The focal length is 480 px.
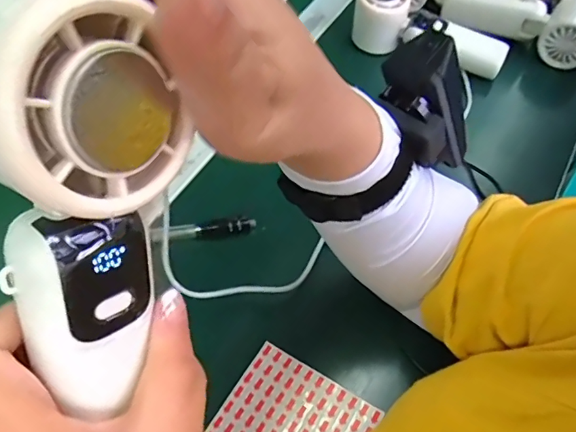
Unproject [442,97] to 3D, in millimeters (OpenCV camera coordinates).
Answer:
(71, -54, 222)

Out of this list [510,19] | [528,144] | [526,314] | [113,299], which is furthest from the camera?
[510,19]

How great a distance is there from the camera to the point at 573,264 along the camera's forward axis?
22.2 centimetres

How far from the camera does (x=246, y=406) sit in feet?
1.092

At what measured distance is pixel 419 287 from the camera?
30.2 centimetres

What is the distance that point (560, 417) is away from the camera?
0.189 meters

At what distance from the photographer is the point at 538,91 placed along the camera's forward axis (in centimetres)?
52.5

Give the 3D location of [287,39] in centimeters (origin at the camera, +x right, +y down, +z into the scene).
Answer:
(0.0, -5.2, 14.4)

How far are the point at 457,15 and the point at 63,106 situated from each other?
1.811 ft

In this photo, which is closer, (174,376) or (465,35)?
(174,376)

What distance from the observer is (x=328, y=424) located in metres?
0.324

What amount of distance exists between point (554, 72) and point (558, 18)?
55 mm

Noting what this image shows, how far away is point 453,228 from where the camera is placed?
11.75 inches

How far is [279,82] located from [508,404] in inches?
6.94

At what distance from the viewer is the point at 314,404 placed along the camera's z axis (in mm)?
331

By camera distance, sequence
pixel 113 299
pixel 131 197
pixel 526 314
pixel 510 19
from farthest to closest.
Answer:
1. pixel 510 19
2. pixel 526 314
3. pixel 113 299
4. pixel 131 197

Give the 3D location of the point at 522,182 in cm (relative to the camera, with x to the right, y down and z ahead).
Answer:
(22.8, -3.3, 46.3)

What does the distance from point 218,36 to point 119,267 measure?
0.080 m

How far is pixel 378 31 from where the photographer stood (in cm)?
51.5

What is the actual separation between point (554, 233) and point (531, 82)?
13.71 inches

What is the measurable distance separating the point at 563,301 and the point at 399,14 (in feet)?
1.270

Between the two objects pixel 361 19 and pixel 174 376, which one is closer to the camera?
pixel 174 376

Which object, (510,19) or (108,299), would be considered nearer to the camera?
(108,299)
